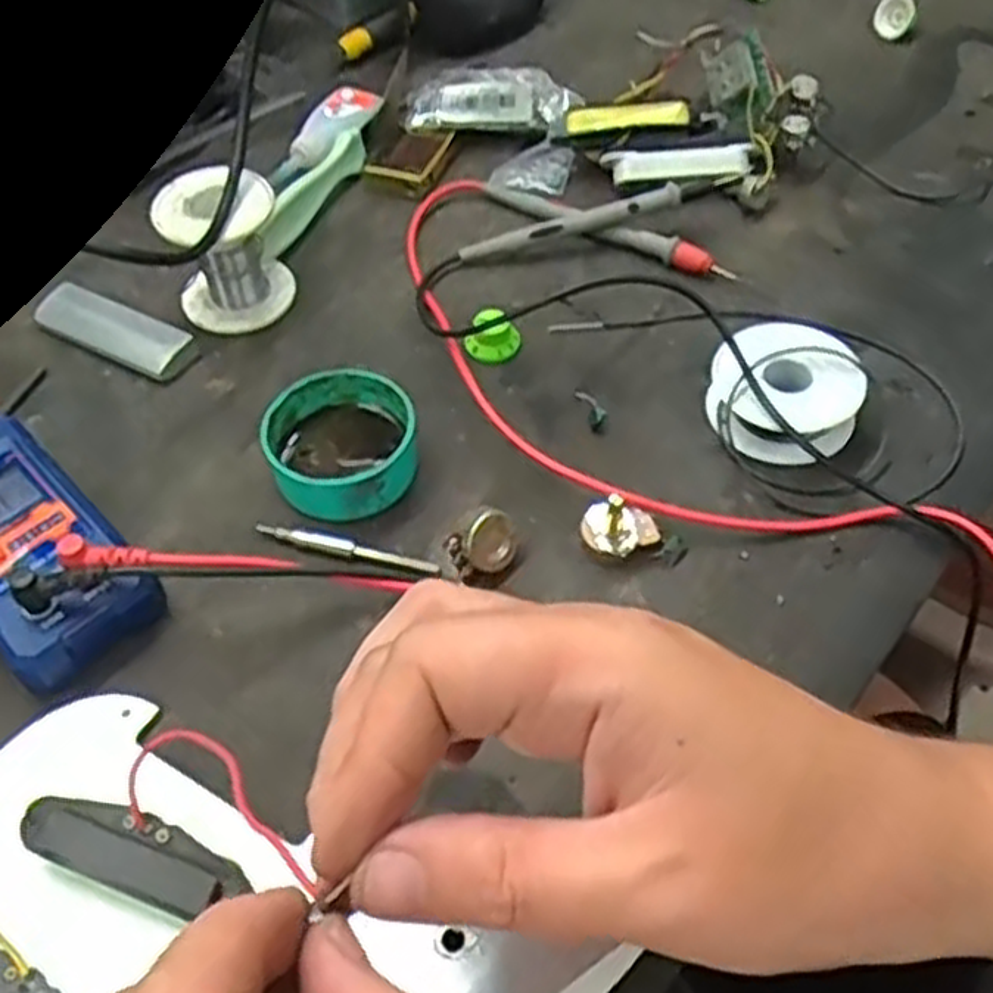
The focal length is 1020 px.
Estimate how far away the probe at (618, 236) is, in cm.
51.0
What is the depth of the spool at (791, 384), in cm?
42.8
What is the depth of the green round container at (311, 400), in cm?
41.7
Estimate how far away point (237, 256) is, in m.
0.45
